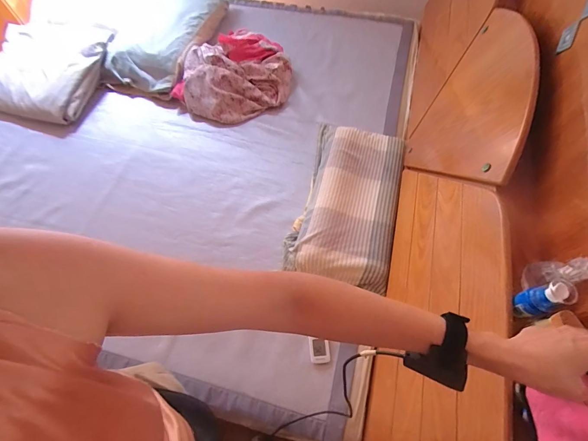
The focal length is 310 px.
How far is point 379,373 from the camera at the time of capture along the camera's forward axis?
765mm

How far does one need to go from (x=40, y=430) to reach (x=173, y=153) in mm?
1135

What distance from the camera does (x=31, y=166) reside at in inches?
48.00

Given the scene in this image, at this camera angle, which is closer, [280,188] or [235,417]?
[235,417]

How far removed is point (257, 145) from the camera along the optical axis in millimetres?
1243

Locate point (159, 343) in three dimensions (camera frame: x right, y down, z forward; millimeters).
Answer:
(-383, 349, 890)

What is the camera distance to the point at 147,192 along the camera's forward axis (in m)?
1.151

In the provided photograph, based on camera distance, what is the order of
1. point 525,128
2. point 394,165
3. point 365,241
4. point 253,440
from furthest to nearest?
point 253,440 → point 394,165 → point 365,241 → point 525,128

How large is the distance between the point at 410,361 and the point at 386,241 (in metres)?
0.569

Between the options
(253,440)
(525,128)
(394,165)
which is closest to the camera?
(525,128)

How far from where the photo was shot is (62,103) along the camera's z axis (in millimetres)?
1203

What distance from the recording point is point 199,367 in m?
0.852

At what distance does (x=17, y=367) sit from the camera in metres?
0.161

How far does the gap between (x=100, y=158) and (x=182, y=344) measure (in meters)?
0.744

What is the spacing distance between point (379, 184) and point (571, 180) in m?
0.539

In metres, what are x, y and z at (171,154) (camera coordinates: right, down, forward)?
(-0.464, -0.251, 1.187)

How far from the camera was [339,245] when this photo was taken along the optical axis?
0.935 metres

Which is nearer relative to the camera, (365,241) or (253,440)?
(365,241)

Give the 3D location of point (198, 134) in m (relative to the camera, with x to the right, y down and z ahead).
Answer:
(-0.376, -0.339, 1.240)

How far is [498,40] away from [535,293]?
2.283ft

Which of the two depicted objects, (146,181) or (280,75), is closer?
(146,181)

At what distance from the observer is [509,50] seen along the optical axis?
771 mm

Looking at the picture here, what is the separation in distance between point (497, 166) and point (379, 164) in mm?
453
